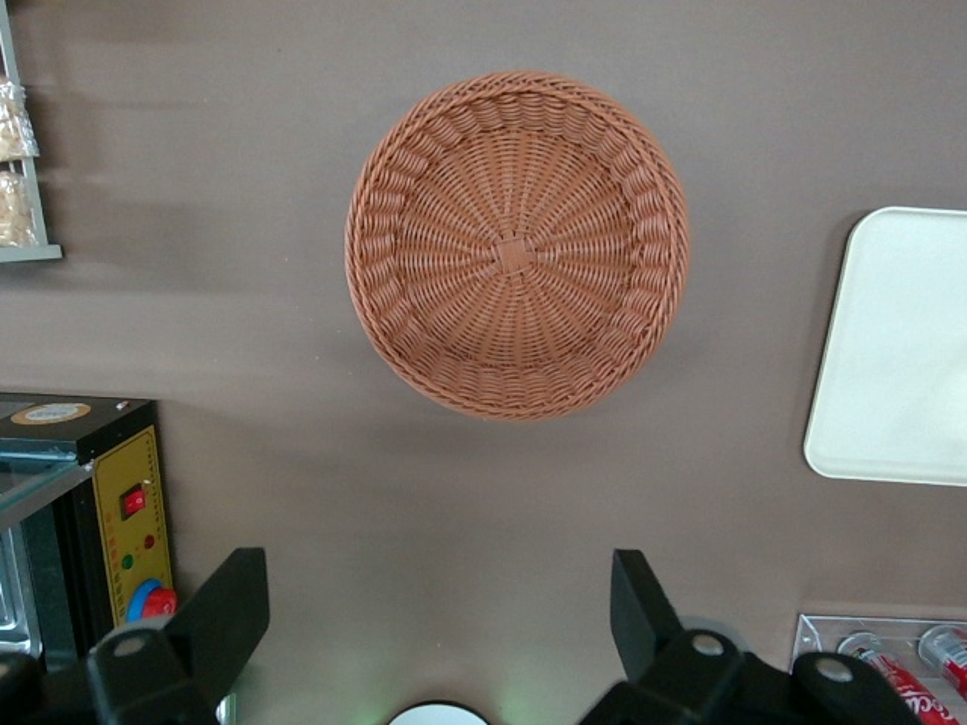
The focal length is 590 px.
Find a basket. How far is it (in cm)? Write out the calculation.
Pixel: (519, 225)
Endpoints: (517, 73), (517, 419)
Apparent span = 419 − 73 = 346 px
Real span ≈ 28.9 cm
Depth = focal length × real span ÷ apparent span = 590 × 28.9 ÷ 346 = 49.3 cm
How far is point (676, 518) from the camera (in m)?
0.618
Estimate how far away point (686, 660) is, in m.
0.100
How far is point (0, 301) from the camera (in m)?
0.581
